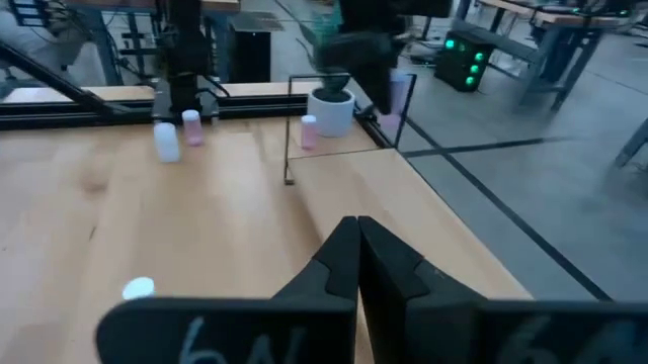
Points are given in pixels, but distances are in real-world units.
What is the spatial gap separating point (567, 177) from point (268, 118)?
8.262 ft

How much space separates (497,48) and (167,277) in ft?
12.80

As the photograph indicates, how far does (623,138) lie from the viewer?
3026 millimetres

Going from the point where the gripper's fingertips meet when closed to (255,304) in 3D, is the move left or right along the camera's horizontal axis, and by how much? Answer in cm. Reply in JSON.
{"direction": "left", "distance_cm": 1.8}

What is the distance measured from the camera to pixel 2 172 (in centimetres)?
49.7

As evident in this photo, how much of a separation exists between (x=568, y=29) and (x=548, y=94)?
29.78 inches

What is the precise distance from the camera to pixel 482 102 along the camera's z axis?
11.025ft

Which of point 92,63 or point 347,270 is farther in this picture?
point 92,63

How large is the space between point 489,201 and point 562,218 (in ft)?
1.43

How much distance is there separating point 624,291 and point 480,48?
2581 mm

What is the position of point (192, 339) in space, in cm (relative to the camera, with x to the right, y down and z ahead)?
(-1.4, 1.7, 3.4)

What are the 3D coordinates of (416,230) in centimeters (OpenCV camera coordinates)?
(12.3, 6.8, 42.3)

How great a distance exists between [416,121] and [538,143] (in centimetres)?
103.9

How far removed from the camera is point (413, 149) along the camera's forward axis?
2.45 meters

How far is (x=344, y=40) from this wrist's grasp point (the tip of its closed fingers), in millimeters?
217

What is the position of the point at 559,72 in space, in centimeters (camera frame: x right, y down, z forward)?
(255.6, -113.2, 346.6)

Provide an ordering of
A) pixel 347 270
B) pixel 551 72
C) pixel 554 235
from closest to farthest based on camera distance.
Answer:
1. pixel 347 270
2. pixel 554 235
3. pixel 551 72

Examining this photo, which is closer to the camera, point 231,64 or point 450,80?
point 231,64

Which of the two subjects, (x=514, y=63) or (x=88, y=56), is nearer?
(x=88, y=56)

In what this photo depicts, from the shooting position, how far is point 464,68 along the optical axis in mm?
3465

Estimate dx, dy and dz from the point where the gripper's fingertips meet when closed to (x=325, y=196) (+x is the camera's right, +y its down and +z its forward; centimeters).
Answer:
(-0.5, 0.8, 35.2)

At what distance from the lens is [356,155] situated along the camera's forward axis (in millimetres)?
559

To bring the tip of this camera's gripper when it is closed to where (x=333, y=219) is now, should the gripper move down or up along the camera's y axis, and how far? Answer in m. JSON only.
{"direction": "down", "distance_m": 0.036}

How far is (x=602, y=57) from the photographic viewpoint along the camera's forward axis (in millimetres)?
4600

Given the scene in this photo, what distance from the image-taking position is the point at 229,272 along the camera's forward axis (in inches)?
15.57

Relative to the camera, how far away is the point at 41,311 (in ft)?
1.09

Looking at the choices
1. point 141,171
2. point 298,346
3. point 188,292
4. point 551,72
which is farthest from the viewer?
point 551,72
